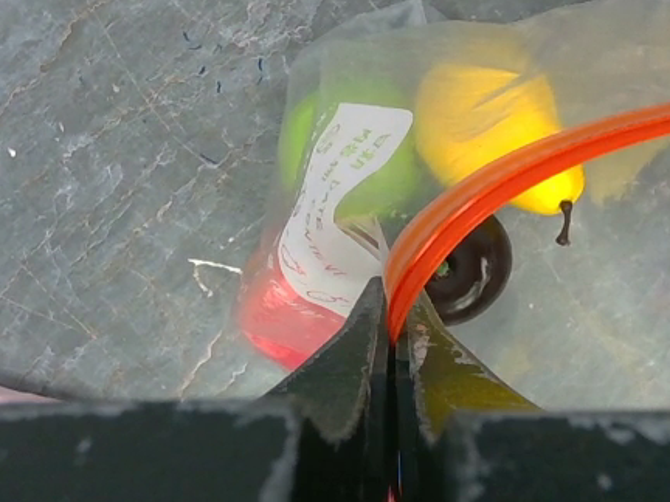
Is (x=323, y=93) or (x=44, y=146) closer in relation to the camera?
(x=323, y=93)

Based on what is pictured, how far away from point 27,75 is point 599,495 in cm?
40.5

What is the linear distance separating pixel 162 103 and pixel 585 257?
26.7 centimetres

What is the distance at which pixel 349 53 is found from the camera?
0.35m

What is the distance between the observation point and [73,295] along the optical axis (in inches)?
15.00

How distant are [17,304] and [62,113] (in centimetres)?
11.7

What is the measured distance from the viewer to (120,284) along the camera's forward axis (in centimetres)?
37.8

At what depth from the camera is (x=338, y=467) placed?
0.04 meters

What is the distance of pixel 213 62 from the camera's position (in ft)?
1.17

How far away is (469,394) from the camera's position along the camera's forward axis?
0.259 feet

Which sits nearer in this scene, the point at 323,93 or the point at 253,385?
the point at 323,93

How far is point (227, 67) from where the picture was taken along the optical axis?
35.6 cm

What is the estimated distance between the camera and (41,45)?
364 mm

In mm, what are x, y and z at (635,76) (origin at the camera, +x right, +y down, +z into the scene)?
(176, -102, 332)

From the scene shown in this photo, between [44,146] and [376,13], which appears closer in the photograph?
[376,13]

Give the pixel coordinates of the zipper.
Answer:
[627,132]

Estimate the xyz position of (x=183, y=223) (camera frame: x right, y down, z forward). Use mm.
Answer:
(-88, -17, 370)

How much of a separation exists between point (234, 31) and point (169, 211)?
112 mm
